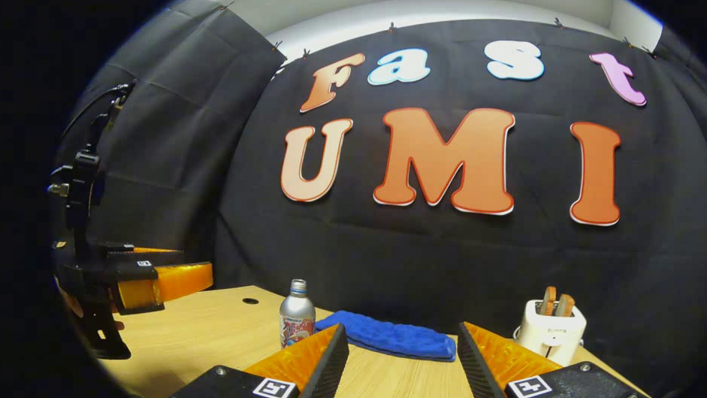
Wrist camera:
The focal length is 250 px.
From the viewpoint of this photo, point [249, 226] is 85.6 cm away.
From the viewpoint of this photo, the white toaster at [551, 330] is 23.1 cm away.
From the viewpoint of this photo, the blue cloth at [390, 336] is 46.8 cm away.
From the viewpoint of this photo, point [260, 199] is 85.6 cm away.
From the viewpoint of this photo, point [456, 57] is 64.6 cm away.
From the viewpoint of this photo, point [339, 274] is 66.2 cm away.
